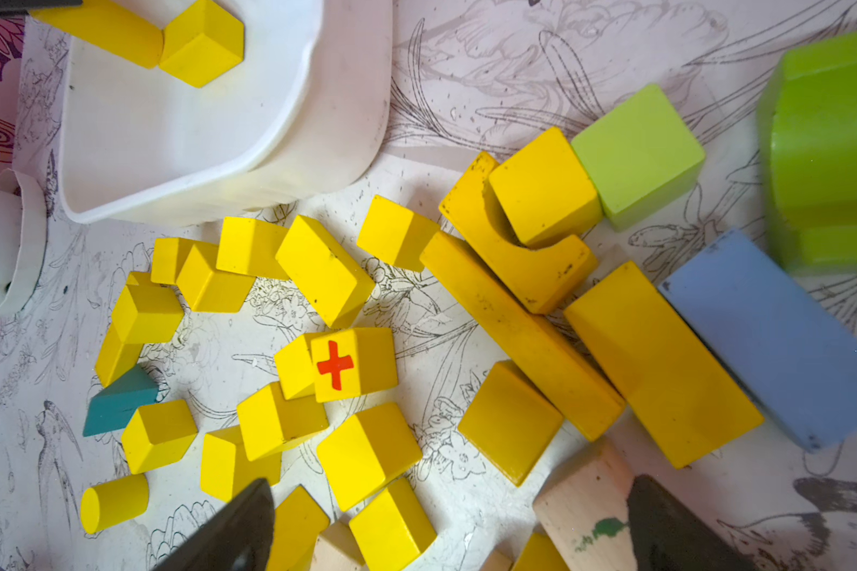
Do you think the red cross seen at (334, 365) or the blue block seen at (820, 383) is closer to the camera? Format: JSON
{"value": "blue block"}
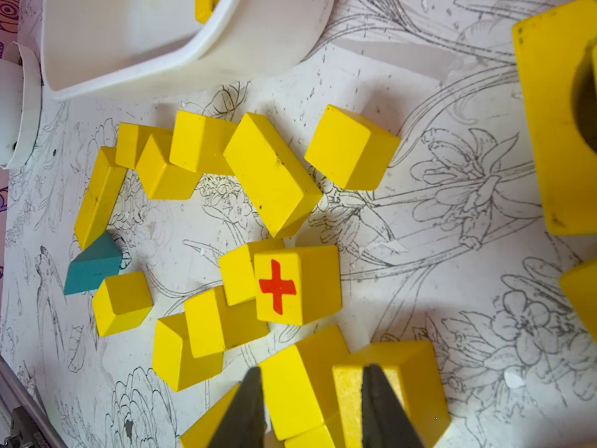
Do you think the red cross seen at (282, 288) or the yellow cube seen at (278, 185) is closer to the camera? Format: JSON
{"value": "red cross"}
